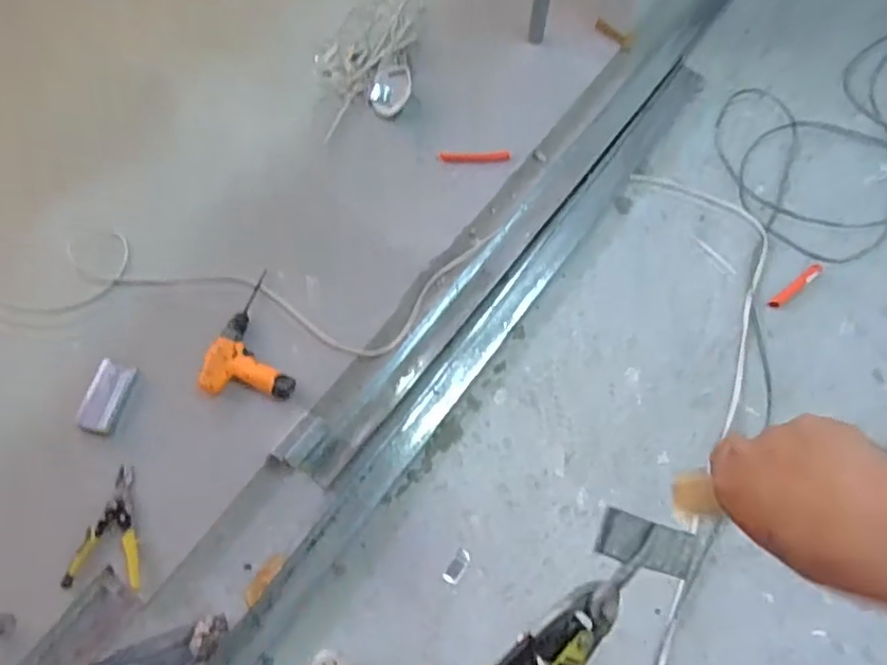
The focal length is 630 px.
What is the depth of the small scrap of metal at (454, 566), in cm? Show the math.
Endpoints: (467, 551), (446, 583)
Real size ≈ 7.9 cm
Size in pixels = √((467 − 446)² + (583 − 551)²) = 38 px
Depth = focal length × real size ÷ size in pixels = 630 × 7.9 ÷ 38 = 131.0 cm
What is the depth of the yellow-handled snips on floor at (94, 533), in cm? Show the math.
Endpoints: (133, 467), (129, 585)
Real size ≈ 24.1 cm
Size in pixels = √((133 − 129)² + (585 − 467)²) = 118 px
Depth = focal length × real size ÷ size in pixels = 630 × 24.1 ÷ 118 = 128.7 cm
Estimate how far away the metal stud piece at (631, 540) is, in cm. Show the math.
Endpoints: (600, 529), (692, 560)
Real size ≈ 6.2 cm
Size in pixels = √((692 − 600)² + (560 − 529)²) = 97 px
Depth = focal length × real size ÷ size in pixels = 630 × 6.2 ÷ 97 = 40.3 cm
